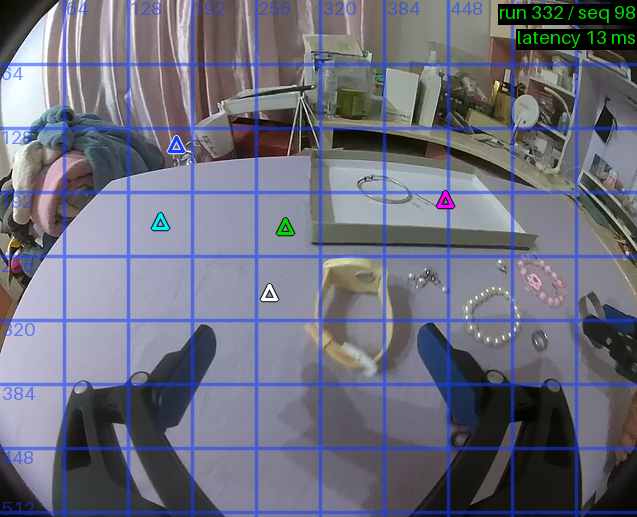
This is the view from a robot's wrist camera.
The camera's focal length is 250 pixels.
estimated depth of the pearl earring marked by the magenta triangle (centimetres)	30.0
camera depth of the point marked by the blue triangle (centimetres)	86.7
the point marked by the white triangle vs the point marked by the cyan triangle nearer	point marked by the white triangle
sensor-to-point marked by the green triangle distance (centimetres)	25.5
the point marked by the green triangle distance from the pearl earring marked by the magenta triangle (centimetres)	22.2
